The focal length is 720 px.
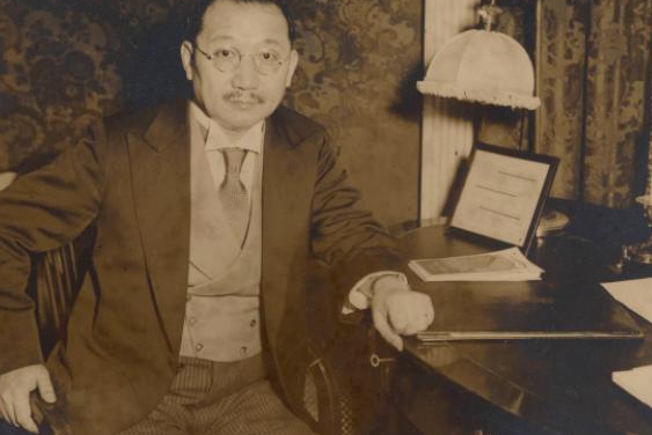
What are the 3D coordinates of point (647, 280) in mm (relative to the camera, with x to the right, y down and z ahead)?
(657, 129, 1466)

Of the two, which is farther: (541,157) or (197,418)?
(541,157)

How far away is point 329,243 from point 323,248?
17 millimetres

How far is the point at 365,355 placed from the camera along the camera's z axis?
1590 mm

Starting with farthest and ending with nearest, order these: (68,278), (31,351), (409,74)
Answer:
(409,74) → (68,278) → (31,351)

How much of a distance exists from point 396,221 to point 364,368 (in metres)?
0.67

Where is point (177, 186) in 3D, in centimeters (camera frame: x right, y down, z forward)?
(-28, -6, 138)

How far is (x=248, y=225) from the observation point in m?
1.44

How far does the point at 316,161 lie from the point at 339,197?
0.09 m

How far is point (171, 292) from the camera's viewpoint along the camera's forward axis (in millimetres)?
1359

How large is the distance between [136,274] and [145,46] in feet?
2.68

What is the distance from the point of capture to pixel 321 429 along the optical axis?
138cm

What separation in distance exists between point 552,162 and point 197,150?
32.0 inches

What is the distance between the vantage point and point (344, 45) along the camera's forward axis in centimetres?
203

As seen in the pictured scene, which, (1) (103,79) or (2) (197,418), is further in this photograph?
(1) (103,79)

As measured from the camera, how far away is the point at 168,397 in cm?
138

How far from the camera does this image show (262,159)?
146cm

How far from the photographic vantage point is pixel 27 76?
6.30ft

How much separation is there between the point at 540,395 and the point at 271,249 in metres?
0.60

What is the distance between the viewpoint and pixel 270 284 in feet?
4.66

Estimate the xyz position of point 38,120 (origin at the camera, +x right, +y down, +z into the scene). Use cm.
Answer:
(-77, -26, 195)

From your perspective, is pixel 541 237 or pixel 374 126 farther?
pixel 374 126

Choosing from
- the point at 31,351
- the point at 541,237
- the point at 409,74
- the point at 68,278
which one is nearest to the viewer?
the point at 31,351
